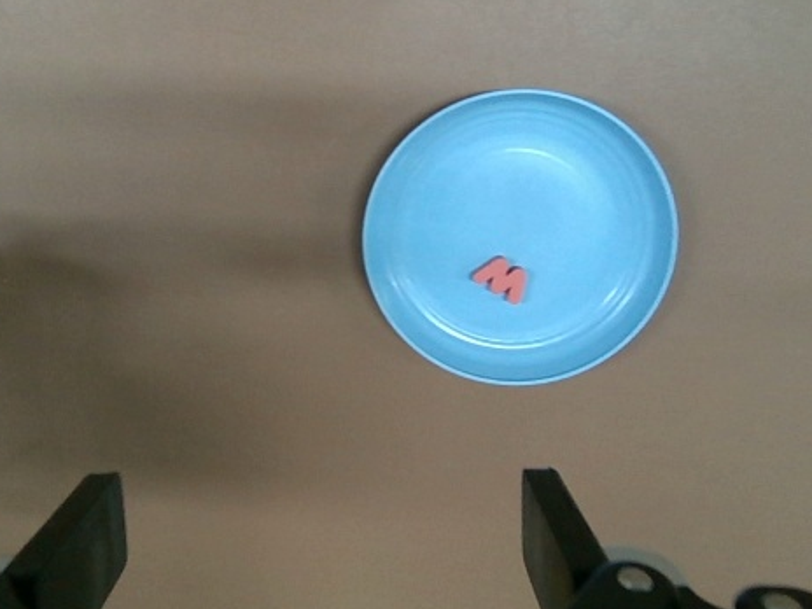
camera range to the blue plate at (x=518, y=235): 44.9 cm
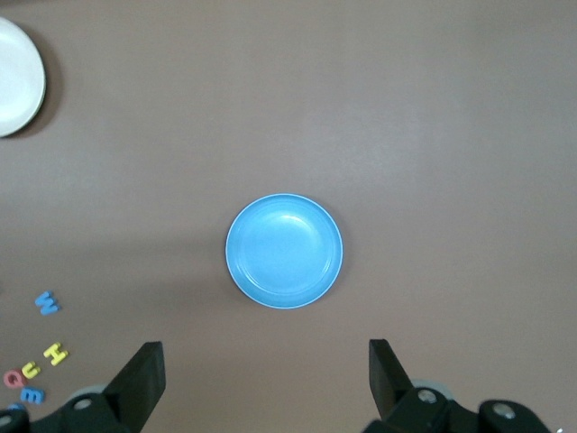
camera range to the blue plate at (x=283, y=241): 60.5 cm
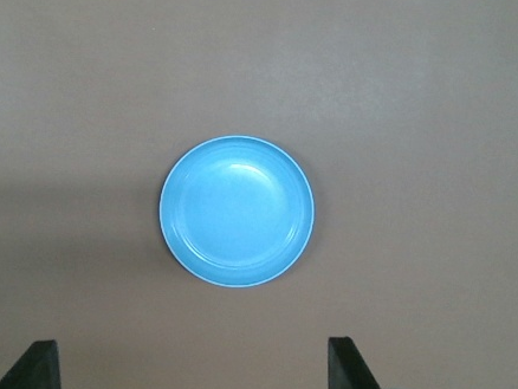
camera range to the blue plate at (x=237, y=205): 60.2 cm
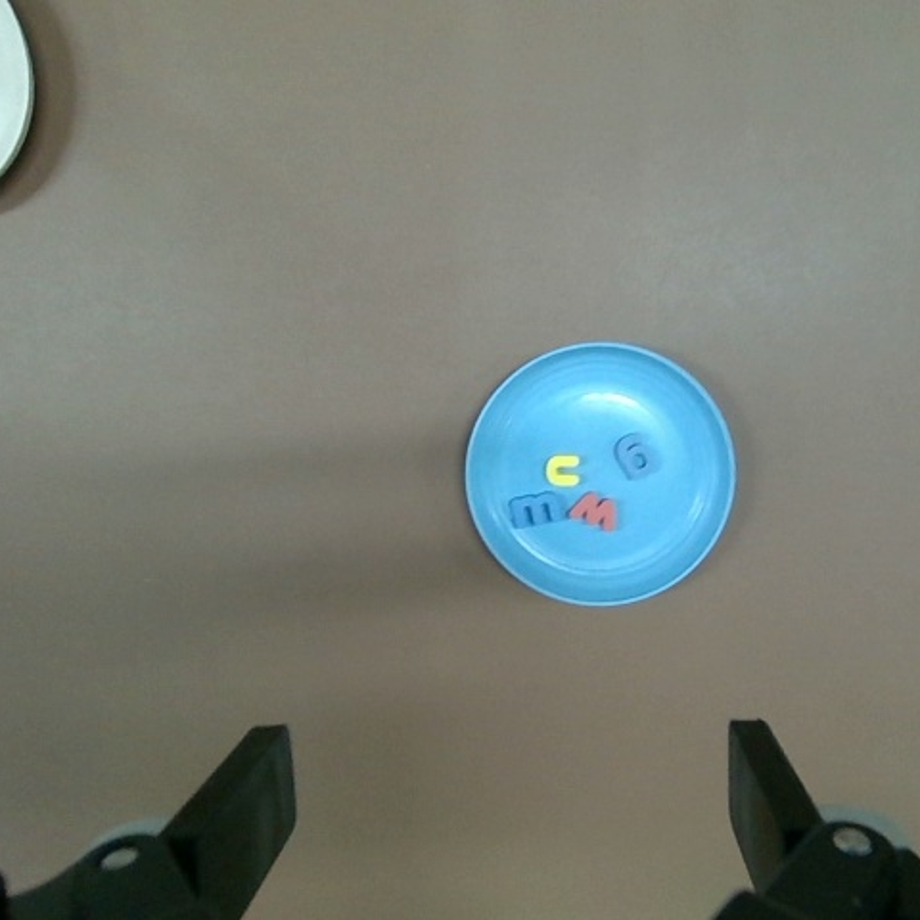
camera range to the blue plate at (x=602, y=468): 56.3 cm
